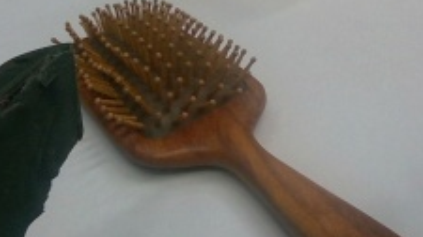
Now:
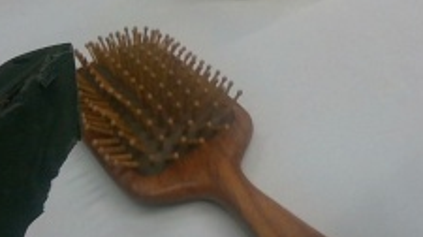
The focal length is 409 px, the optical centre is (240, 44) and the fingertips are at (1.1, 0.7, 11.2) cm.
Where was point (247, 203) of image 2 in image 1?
[260, 167]
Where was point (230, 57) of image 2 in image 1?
[242, 36]
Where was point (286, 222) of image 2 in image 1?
[304, 187]
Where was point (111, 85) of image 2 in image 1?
[118, 45]
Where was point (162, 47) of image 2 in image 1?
[172, 14]
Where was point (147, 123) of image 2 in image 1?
[155, 81]
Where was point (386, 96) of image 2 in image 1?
[403, 78]
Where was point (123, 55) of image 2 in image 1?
[131, 18]
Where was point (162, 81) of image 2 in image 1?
[172, 42]
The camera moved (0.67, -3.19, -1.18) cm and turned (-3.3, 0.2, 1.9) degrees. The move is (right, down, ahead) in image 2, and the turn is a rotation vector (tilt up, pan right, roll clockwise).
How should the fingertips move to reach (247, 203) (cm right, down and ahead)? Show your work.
In image 1: (260, 167)
Lens distortion: small
Without the rotation = (260, 167) rotated by (3.3, -0.2, -1.9) degrees = (262, 141)
Disparity in y = 141 − 203 = -62 px
Pixels from centre = 141 − 44 = 97 px
Depth = (focal length × move down − pixels from centre × move ahead) ÷ disparity = (409 × (-3.19) − 97 × (-1.18)) ÷ (-62) = (-1304.71 − (-114.46)) ÷ (-62) = -1190.25 ÷ (-62) = 19.2 cm
Right of the camera = (x − centre x) × depth ÷ focal length = (247 − 240) × 19.2 ÷ 409 = 0.3 cm
Down from the camera = (y − centre y) × depth ÷ focal length = (203 − 44) × 19.2 ÷ 409 = 7.5 cm
Offset = (right, down, depth) − fingertips = (0.3, 7.5, 19.2) − (1.1, 0.7, 11.2) = (-0.8, 6.8, 8.0) cm
Would closing now pinch that exact spot? no
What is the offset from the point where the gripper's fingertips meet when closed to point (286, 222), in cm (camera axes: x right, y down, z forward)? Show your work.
In image 1: (304, 187)
Lens distortion: small
Without the rotation = (304, 187) rotated by (3.3, -0.2, -1.9) degrees = (306, 159)
Disparity in y = 159 − 222 = -63 px
Pixels from centre = 159 − 44 = 115 px
Depth = (focal length × move down − pixels from centre × move ahead) ÷ disparity = (409 × (-3.19) − 115 × (-1.18)) ÷ (-63) = (-1304.71 − (-135.7)) ÷ (-63) = -1169.01 ÷ (-63) = 18.6 cm
Right of the camera = (x − centre x) × depth ÷ focal length = (286 − 240) × 18.6 ÷ 409 = 2.1 cm
Down from the camera = (y − centre y) × depth ÷ focal length = (222 − 44) × 18.6 ÷ 409 = 8.1 cm
Offset = (right, down, depth) − fingertips = (2.1, 8.1, 18.6) − (1.1, 0.7, 11.2) = (1.0, 7.4, 7.4) cm
Would closing now pinch that exact spot? no
